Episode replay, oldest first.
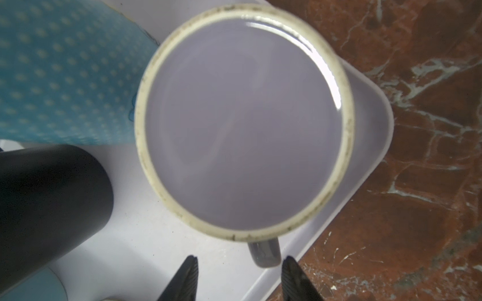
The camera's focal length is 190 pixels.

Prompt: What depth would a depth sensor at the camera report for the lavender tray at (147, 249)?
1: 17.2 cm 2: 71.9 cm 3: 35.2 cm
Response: 1: 17.2 cm

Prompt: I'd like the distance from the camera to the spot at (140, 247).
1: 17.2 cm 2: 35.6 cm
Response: 1: 17.2 cm

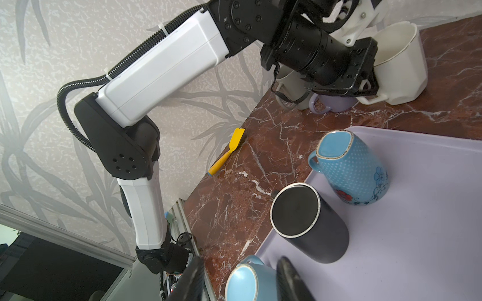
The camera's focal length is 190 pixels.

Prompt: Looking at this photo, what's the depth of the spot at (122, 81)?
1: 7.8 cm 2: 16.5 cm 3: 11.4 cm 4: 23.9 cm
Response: 4: 23.9 cm

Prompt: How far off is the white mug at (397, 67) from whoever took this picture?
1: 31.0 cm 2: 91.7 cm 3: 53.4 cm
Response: 1: 31.0 cm

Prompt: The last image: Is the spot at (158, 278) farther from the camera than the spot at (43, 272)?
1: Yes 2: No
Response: 2: No

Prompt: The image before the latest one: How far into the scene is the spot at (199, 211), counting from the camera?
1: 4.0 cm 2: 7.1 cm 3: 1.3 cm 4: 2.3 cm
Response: 2: 7.1 cm

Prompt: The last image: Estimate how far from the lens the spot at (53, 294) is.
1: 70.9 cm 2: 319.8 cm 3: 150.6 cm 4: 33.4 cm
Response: 3: 150.6 cm

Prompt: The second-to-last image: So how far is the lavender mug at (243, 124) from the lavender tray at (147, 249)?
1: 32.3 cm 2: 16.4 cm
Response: 2: 16.4 cm

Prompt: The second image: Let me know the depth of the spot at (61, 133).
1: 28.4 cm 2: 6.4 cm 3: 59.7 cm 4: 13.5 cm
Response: 3: 59.7 cm

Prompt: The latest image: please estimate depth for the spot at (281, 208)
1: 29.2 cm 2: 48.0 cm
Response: 1: 29.2 cm

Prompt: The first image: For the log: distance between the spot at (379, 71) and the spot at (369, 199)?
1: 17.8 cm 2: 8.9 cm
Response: 2: 8.9 cm

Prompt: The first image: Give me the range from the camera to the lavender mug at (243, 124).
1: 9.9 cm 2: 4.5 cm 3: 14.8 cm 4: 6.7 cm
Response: 4: 6.7 cm

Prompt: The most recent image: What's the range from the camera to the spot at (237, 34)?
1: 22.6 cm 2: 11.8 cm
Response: 1: 22.6 cm

